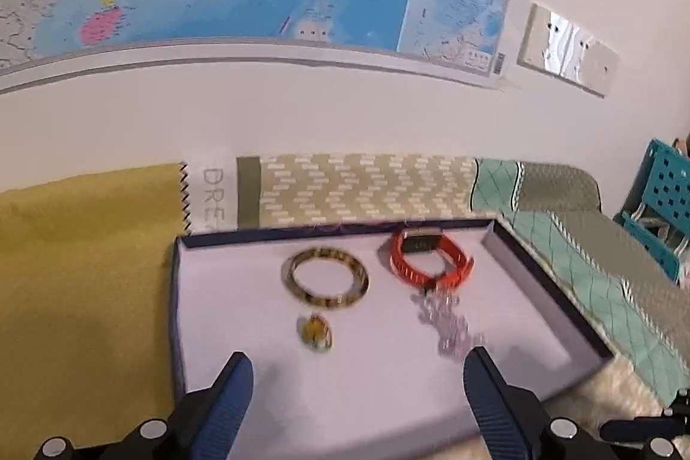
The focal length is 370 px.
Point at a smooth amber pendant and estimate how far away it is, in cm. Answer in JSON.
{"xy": [316, 334], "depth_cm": 23.1}
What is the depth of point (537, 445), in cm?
6.8
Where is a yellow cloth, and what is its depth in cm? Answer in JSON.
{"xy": [79, 288], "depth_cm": 22.4}
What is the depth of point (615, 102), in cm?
50.7
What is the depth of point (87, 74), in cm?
21.7
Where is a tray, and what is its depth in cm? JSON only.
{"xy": [376, 402], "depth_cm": 21.0}
